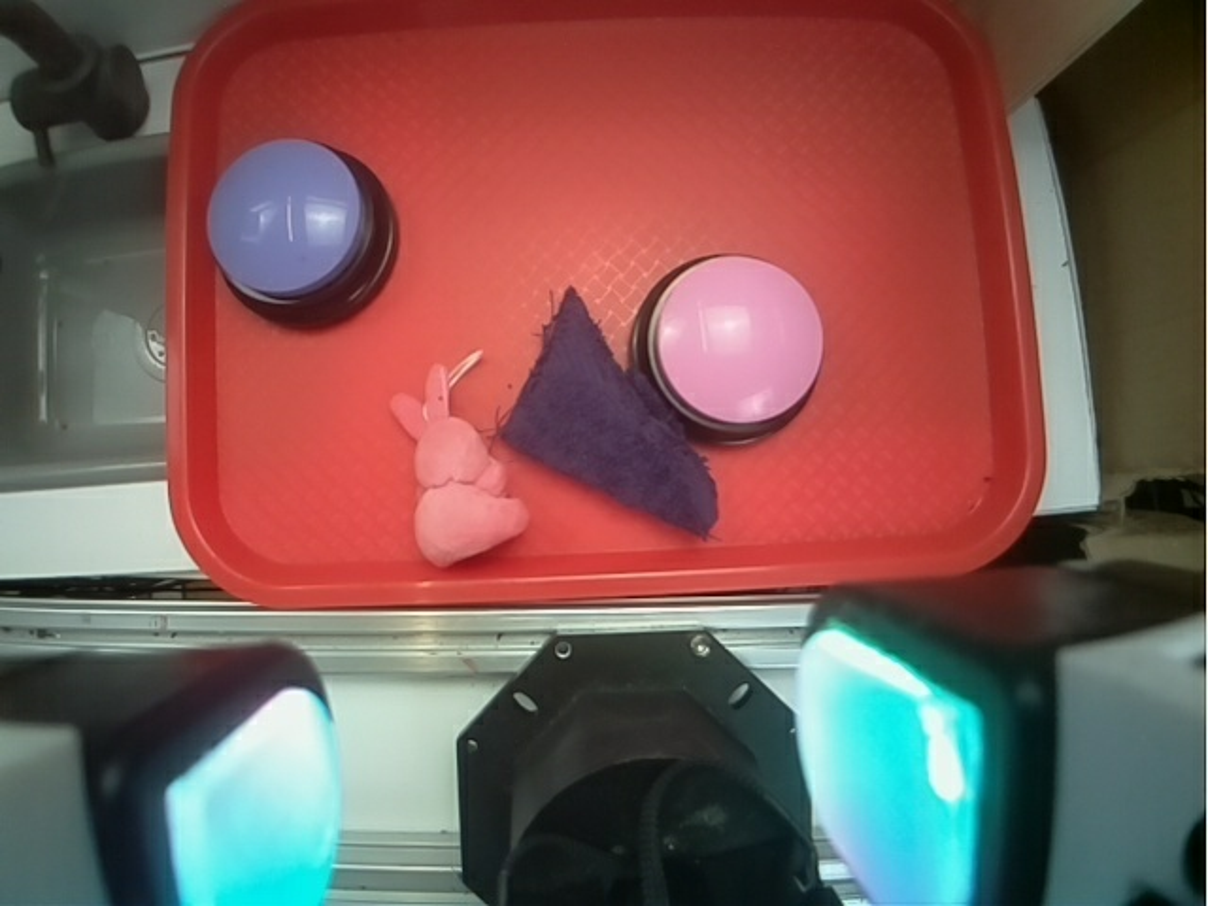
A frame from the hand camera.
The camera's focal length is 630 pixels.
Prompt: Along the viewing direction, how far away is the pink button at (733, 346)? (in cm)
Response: 26.7 cm

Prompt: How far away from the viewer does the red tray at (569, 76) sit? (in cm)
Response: 31.1 cm

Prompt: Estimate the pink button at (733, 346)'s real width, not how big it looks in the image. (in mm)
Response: 78 mm

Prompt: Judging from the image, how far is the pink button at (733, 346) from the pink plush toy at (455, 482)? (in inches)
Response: 5.3 in

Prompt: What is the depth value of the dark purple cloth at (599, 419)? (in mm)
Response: 279 mm

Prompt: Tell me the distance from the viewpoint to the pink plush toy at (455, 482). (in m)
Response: 0.273 m

